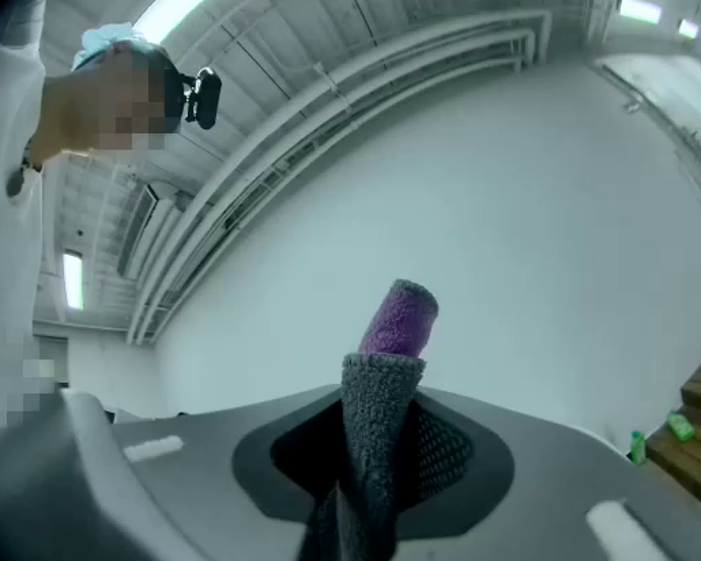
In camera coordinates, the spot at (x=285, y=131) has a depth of 1.37 m.
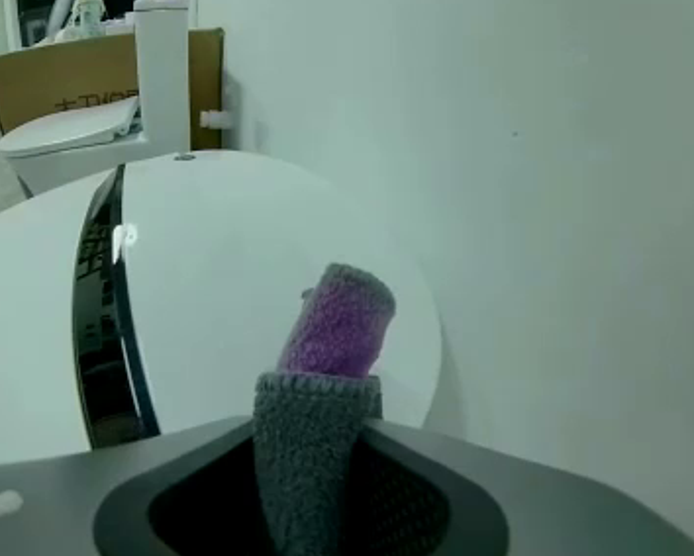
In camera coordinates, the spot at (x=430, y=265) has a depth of 0.24 m.
